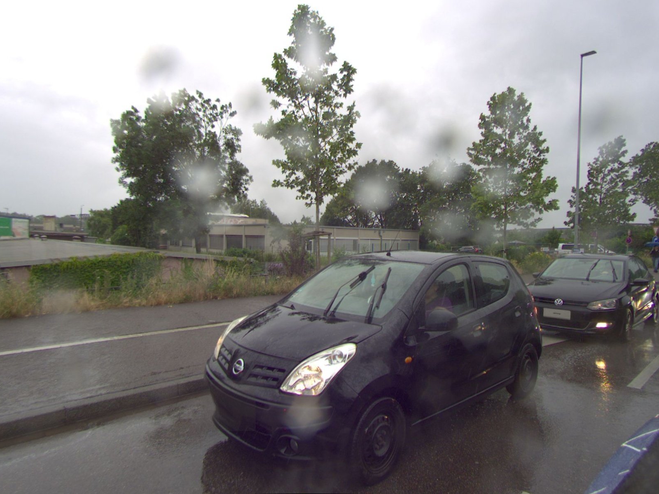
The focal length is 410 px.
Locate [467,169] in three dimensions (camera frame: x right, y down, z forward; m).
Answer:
(21.47, -11.65, 64.96)

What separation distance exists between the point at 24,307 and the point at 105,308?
3.97 feet

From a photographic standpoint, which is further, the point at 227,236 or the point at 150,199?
the point at 227,236

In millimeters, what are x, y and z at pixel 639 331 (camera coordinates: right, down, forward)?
(5796, 1520, 8021)

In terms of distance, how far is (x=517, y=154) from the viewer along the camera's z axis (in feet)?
68.4

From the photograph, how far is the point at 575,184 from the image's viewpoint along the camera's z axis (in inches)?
1128

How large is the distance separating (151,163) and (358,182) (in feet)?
156

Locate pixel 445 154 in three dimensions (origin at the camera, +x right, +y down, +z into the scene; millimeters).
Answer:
(18720, -14433, 67277)

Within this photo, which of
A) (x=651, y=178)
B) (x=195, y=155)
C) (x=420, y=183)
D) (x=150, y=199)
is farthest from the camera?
(x=420, y=183)

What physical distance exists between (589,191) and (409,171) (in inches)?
1881

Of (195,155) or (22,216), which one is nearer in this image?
(195,155)

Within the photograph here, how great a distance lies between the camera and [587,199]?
95.4 ft

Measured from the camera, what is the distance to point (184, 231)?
106 feet

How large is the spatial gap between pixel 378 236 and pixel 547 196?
40033 mm

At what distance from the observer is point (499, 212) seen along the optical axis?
813 inches

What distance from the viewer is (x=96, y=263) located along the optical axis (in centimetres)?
1731

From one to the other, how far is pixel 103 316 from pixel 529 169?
20.3 m

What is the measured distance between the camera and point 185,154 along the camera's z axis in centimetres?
3274

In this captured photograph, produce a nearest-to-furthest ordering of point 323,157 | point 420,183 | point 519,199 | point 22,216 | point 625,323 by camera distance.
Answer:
point 625,323 → point 323,157 → point 519,199 → point 22,216 → point 420,183

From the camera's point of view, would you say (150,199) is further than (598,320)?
Yes

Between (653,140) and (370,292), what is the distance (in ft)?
196

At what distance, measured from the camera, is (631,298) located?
23.1 ft

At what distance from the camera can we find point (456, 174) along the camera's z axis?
6630cm
